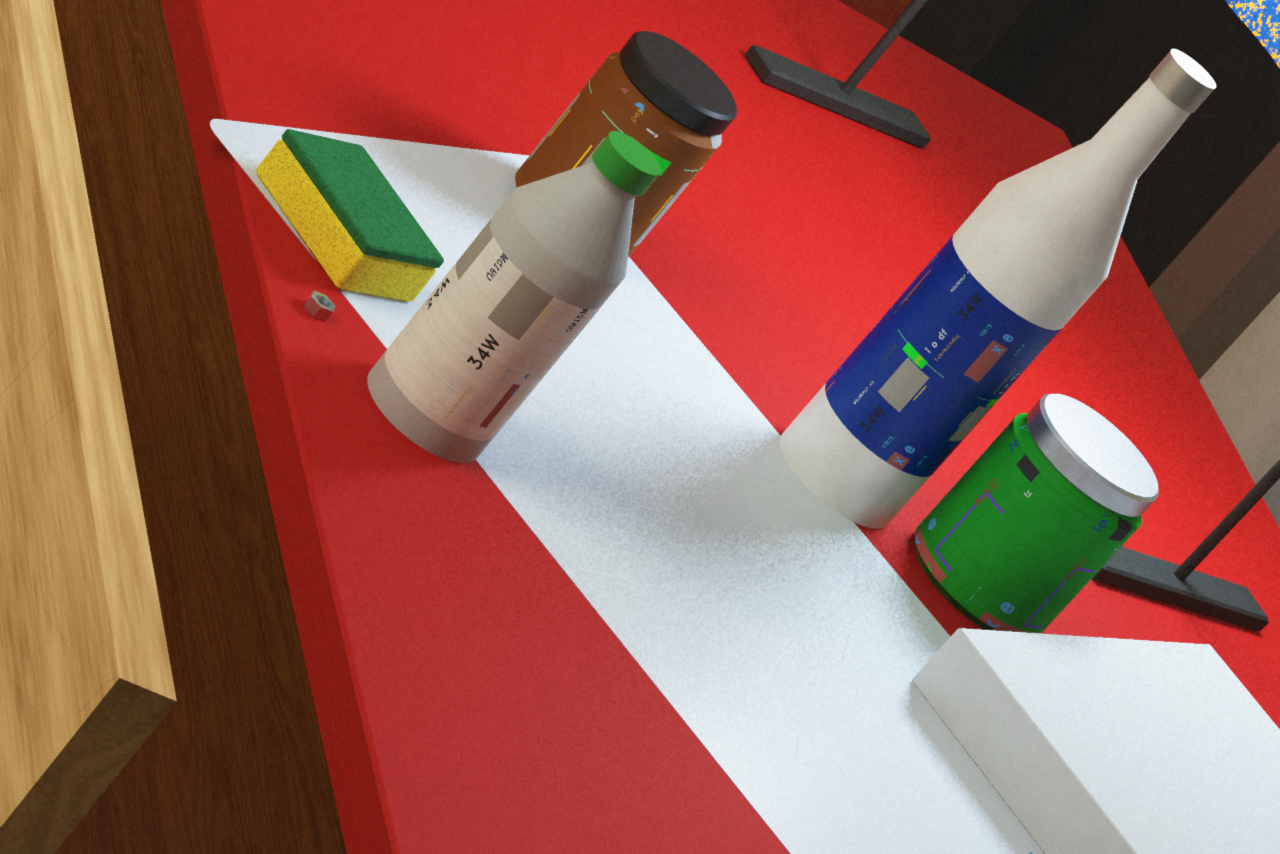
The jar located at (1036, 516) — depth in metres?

~2.05 meters.

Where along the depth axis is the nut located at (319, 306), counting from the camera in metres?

~1.86 meters.

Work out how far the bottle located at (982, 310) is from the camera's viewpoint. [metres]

~2.02 meters.

